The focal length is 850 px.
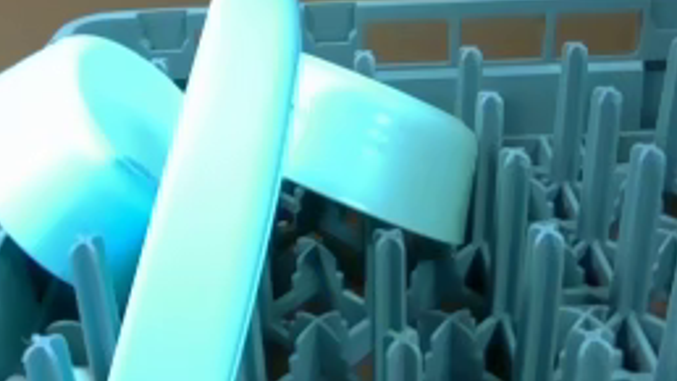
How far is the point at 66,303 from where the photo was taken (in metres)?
0.365

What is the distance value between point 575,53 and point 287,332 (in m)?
0.218

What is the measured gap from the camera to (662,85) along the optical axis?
49.5cm

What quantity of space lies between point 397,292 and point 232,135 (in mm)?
220

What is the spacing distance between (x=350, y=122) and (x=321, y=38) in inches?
6.18

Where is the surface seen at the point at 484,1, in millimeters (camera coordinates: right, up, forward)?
(77, 101, 453)

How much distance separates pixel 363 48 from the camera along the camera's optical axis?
0.475m

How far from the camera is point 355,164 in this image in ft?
1.068

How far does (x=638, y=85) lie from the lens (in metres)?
0.485

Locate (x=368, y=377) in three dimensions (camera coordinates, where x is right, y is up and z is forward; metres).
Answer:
(0.011, -0.074, 0.357)

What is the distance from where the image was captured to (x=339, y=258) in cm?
39.7

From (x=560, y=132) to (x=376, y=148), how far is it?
0.181 m

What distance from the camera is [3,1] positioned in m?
0.585

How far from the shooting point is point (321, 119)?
32.7 cm

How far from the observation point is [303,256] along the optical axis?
390 mm

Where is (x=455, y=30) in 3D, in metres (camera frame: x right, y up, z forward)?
(0.062, 0.087, 0.461)

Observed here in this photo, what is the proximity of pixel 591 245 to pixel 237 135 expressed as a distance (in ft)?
1.014

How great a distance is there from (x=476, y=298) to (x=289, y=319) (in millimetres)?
86
